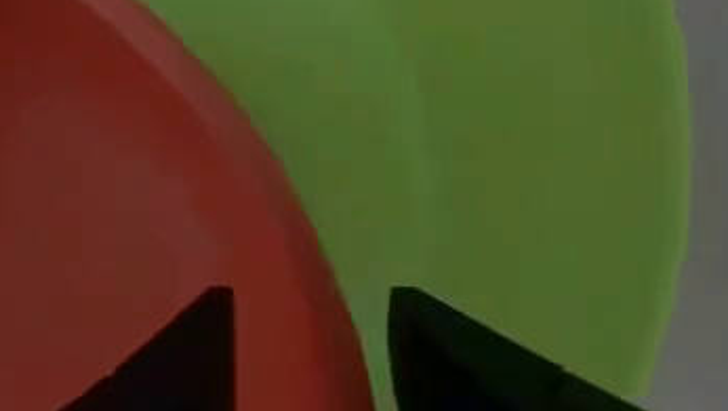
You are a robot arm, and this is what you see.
[request] the depth at the surface at (43, 131)?
[reply] 0.114 m.
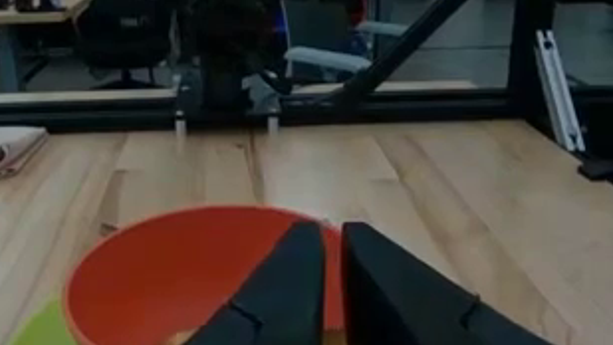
[request] the depth at the surface at (185, 324)?
[reply] 0.375 m.
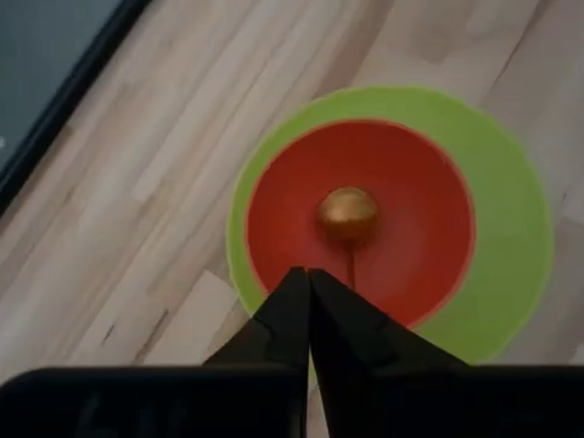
[request] the depth at the surface at (556, 102)?
[reply] 0.342 m.
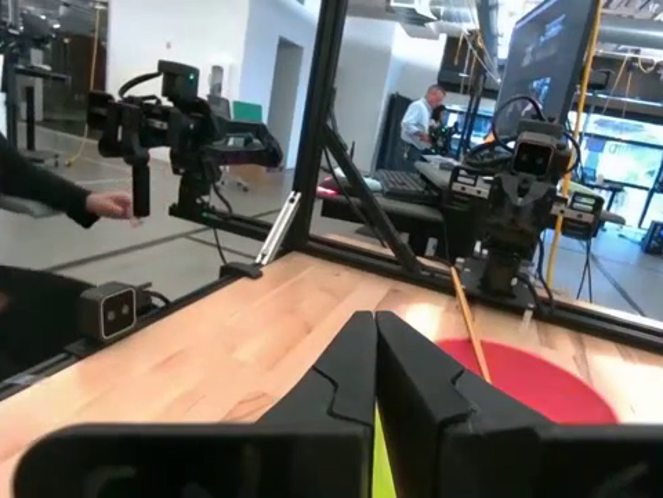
[request] the depth at the surface at (439, 364)?
[reply] 0.077 m.
